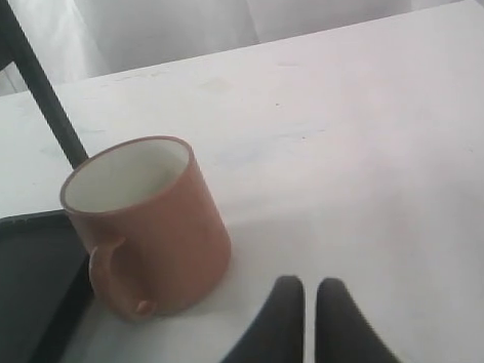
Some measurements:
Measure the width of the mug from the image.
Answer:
Approximately 8.2 cm
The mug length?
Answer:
Approximately 12.3 cm
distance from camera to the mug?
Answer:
Approximately 29.3 cm
